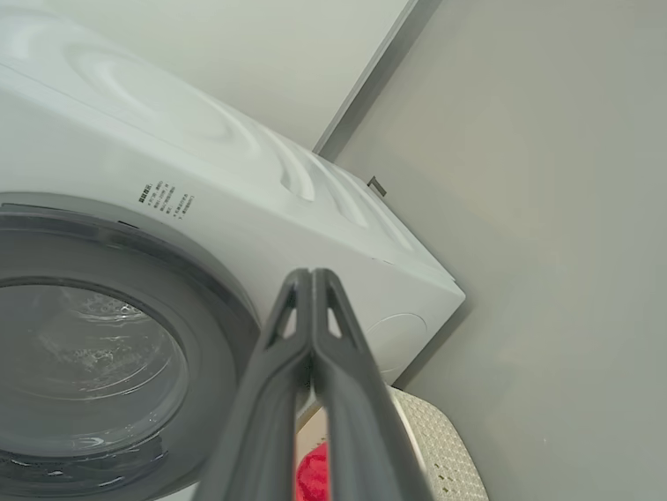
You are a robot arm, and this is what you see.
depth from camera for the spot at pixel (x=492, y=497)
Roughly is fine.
0.51 m
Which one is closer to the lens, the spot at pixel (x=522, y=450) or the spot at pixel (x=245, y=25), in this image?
the spot at pixel (x=522, y=450)
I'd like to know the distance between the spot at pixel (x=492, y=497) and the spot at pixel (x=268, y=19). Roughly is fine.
0.93 m
